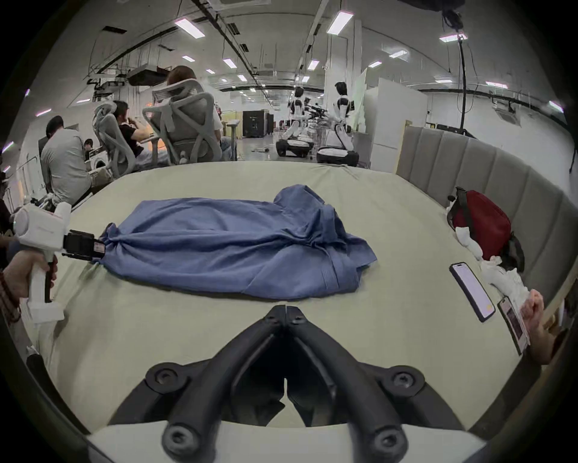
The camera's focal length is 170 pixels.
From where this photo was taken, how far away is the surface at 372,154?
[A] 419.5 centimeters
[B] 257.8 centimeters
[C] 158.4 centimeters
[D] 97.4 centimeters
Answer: [B]
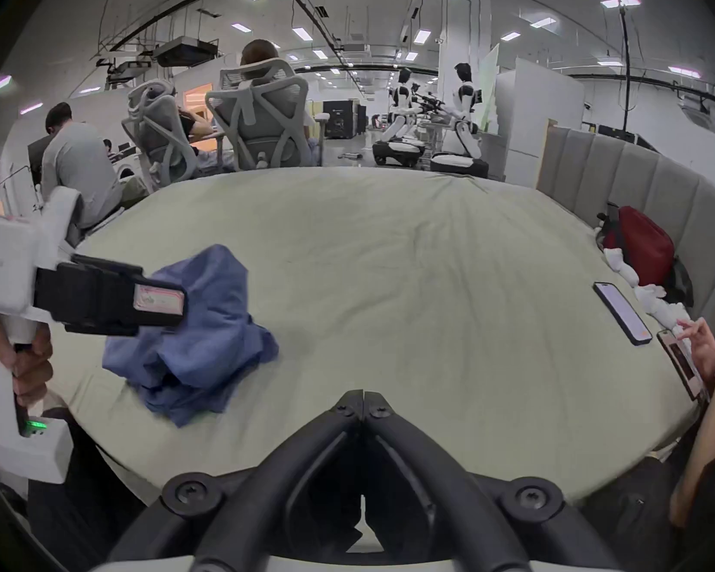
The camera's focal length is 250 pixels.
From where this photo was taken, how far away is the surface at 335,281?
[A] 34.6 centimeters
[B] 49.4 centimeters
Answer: [A]
